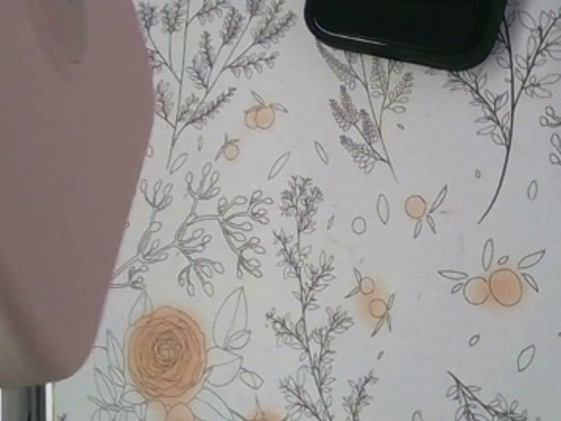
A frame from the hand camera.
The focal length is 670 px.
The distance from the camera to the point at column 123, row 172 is 3.9 in.
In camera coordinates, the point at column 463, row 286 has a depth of 9.5 in.
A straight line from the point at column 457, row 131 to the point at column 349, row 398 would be 4.2 in long.
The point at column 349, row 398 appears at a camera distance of 10.0 in.
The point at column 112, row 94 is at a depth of 3.8 in.
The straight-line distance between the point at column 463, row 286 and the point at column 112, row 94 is 6.9 in.
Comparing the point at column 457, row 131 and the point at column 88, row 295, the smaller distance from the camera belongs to the point at column 88, row 295.
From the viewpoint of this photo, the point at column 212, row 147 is 11.3 in away.
